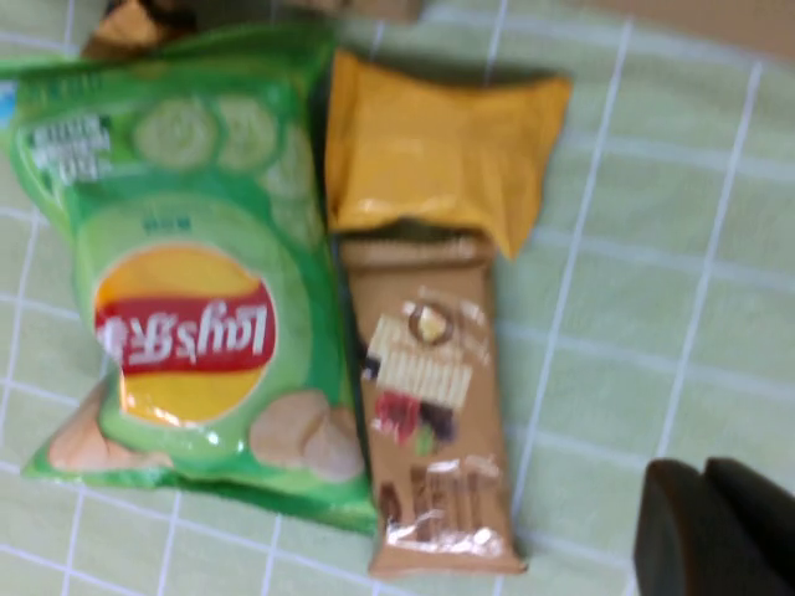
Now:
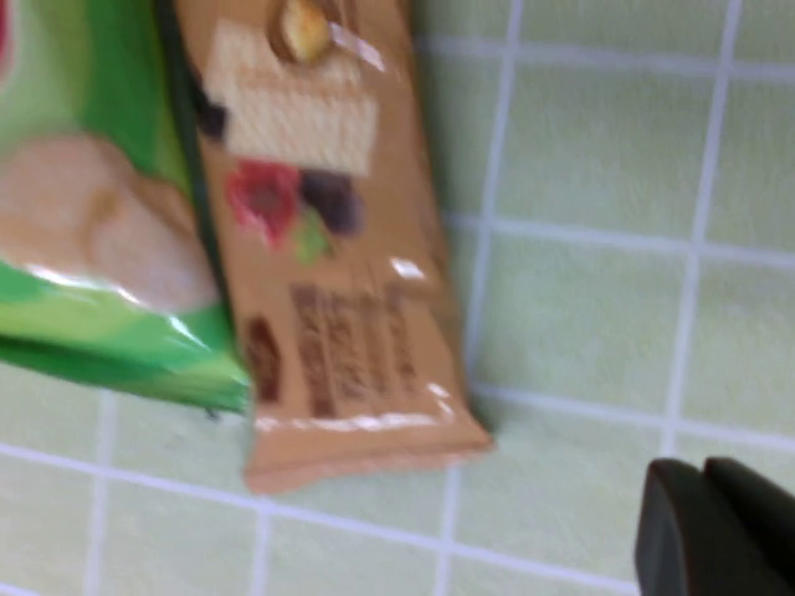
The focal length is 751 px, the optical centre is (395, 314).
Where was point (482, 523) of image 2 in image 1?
out of view
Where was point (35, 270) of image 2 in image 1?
[276, 462]
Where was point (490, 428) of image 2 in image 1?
[523, 558]
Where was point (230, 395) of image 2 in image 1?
[366, 523]
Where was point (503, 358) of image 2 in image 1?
[534, 517]
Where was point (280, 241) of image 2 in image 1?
[405, 441]
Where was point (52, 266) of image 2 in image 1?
[284, 459]
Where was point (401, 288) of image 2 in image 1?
[476, 478]
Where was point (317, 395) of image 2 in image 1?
[421, 530]
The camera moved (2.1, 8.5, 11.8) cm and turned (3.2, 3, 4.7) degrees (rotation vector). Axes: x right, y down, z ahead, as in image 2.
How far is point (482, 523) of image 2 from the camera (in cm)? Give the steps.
In image 1: out of view, so can't triangulate
Estimated depth ≈ 18.8 cm
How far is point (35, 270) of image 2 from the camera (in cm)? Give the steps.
In image 1: (276, 462)
Lens distortion: small
Without the rotation = (276, 462) rotated by (-3.2, -3, -4.7) degrees = (248, 519)
Disparity in y = 519 - 270 = 249 px
Pixels from centre = 519 - 314 = 205 px
Depth = (focal length · move down - pixels from centre · move ahead) / disparity = (751 · 8.5 - 205 · 11.8) / 249 = (6383.5 - 2419) / 249 = 3964.5 / 249 = 15.9 cm
